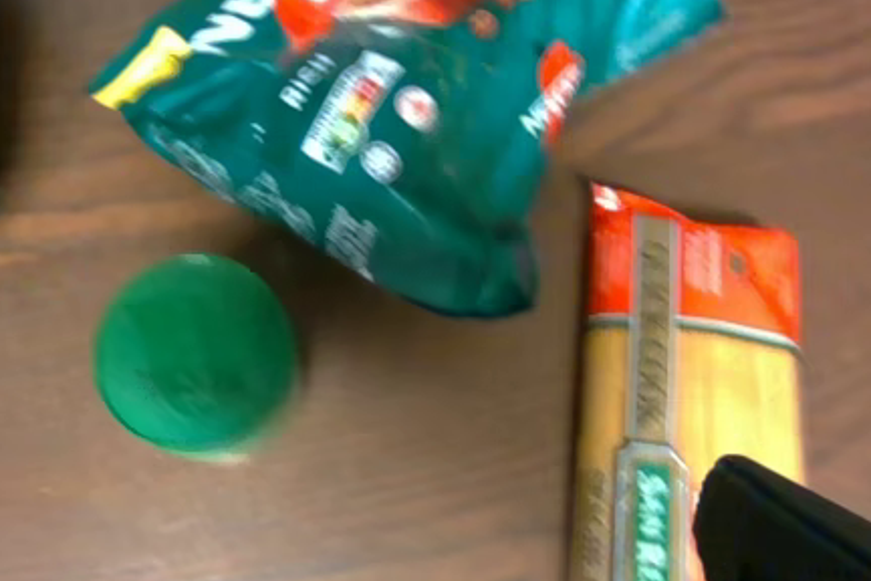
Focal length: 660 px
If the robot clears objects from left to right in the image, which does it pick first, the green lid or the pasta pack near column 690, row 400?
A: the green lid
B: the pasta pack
A
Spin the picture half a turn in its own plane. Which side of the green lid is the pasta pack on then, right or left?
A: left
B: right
A
